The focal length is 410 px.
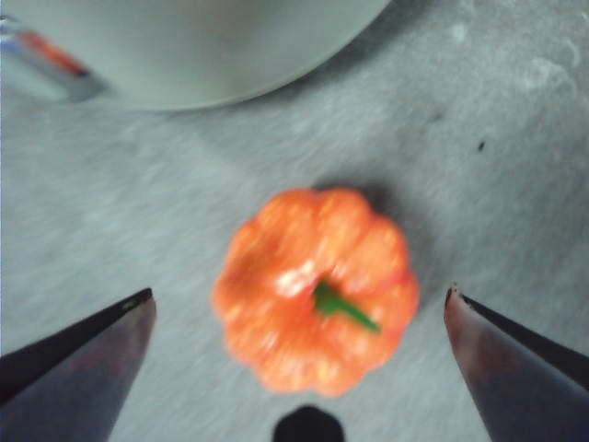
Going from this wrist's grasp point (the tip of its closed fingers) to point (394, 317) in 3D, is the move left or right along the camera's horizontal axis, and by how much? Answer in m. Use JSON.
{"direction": "right", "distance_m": 0.034}

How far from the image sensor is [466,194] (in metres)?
0.199

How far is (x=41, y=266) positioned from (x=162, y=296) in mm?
71

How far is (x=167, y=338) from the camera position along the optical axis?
0.215 meters

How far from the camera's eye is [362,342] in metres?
0.153

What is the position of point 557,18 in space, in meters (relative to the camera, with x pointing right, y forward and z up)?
(0.122, 0.197, 0.096)

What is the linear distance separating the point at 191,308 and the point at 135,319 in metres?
0.104

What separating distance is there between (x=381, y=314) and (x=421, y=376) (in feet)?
0.211

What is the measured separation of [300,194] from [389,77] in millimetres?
84

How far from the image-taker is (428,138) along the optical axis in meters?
0.202

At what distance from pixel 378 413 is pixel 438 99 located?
0.505 feet

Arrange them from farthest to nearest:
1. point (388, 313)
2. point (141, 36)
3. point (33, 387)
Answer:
point (388, 313)
point (141, 36)
point (33, 387)

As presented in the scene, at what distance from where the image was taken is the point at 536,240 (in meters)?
0.193

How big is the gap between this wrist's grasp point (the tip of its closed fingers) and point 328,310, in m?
0.025

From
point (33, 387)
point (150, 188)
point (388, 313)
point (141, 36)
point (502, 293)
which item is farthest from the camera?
point (150, 188)

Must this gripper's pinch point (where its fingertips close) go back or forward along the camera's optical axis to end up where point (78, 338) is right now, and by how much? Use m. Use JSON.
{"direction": "back", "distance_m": 0.040}

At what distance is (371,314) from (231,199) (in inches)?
3.86

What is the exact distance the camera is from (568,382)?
82 millimetres

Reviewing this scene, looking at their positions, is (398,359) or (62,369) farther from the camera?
(398,359)

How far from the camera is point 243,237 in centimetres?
17.1

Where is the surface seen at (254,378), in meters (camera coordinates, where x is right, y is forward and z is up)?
(-0.024, 0.208, -0.079)

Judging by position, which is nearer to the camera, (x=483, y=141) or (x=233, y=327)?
(x=233, y=327)

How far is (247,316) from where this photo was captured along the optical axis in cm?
15.8

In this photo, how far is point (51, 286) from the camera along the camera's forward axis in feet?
0.737

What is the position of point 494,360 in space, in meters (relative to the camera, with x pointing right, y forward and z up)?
(0.049, 0.105, -0.036)

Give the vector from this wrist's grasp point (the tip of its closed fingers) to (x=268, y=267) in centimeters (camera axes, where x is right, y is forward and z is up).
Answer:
(-1.3, 2.5, 0.8)
